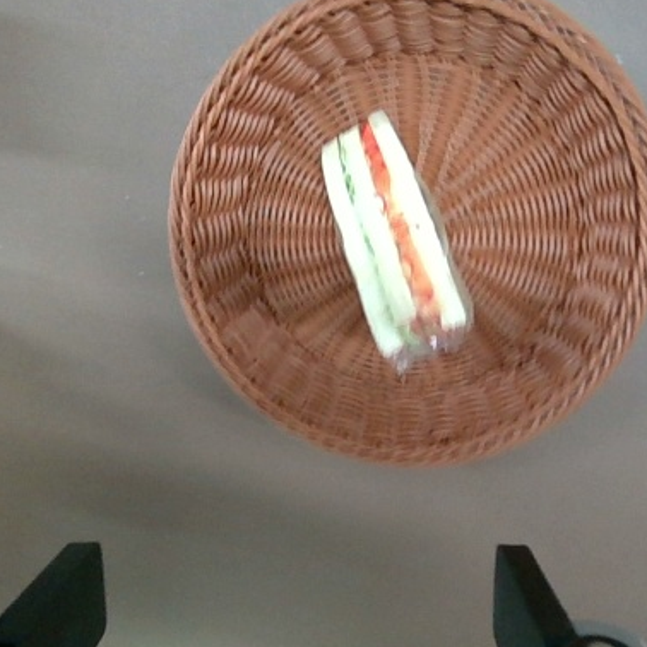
On which side, left or right, of the fingers is the basket at pixel column 266, row 367?
Answer:
left
how far should the hand go to the side and up or down to be in front of the sandwich at pixel column 396, row 255
No need to be exact.
Answer:
right 4 centimeters and up 6 centimeters
How far in the gripper's pointing direction does the sandwich at pixel column 396, row 255 lie beyond the fingertips? No need to be exact.
Answer:
20 centimeters
Question for the scene: gripper goes 22 centimeters ahead in its facing direction — is the basket at pixel column 266, row 367 still beyond it? (Y/N)
Answer:
Y
